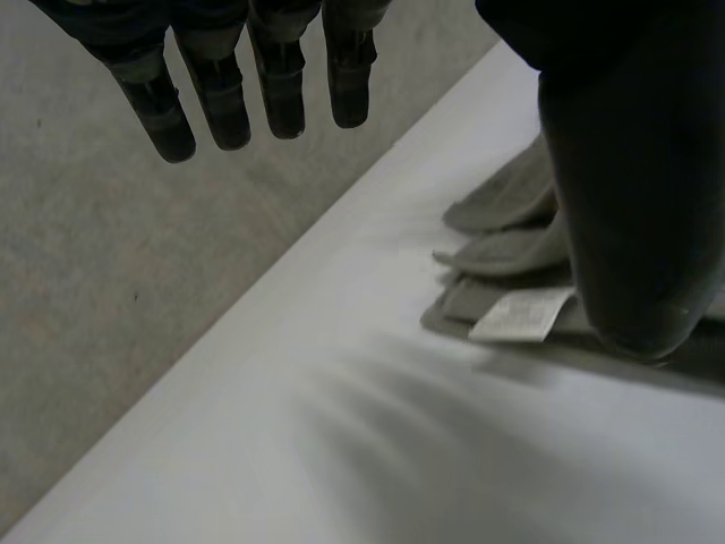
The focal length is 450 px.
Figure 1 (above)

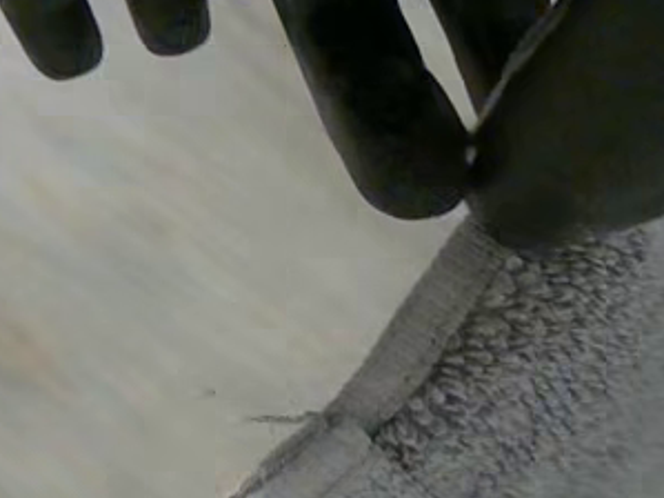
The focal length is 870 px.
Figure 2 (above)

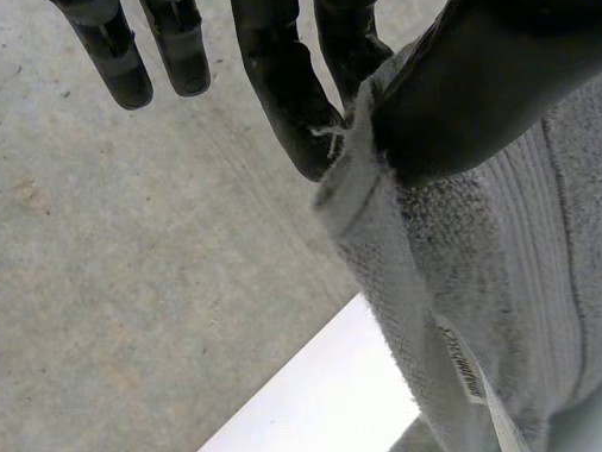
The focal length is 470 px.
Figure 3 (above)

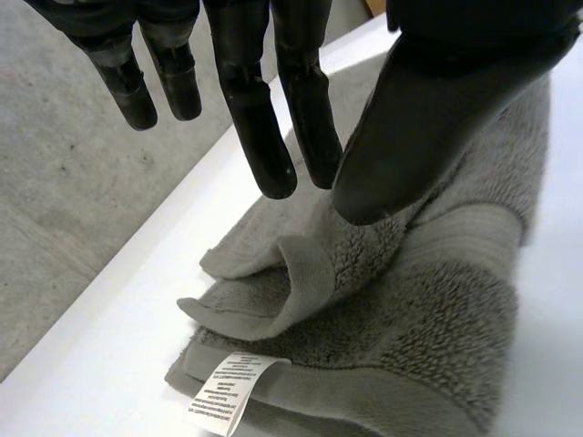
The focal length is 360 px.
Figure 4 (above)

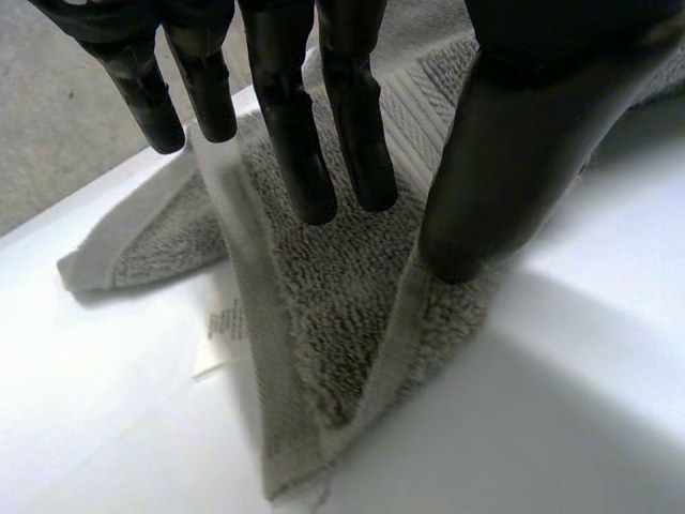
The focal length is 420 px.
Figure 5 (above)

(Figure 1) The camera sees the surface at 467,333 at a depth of 10.6 inches.
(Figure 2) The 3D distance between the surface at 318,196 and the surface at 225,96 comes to 3.7 inches.
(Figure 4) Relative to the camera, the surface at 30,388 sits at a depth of 15.9 inches.
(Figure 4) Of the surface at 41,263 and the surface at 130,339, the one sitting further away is the surface at 41,263.
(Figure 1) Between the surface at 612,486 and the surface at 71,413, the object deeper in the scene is the surface at 71,413.
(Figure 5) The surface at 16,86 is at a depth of 20.0 inches.
